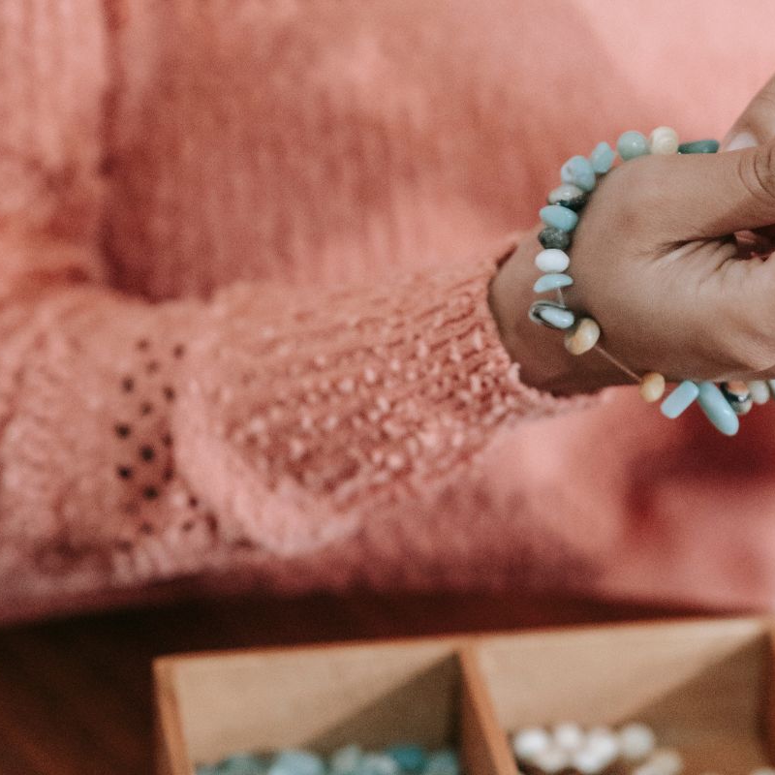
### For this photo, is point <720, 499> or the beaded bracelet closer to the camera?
the beaded bracelet

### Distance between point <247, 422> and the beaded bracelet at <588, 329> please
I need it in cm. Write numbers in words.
fifteen centimetres

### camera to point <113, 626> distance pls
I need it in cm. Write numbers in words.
sixty-seven centimetres

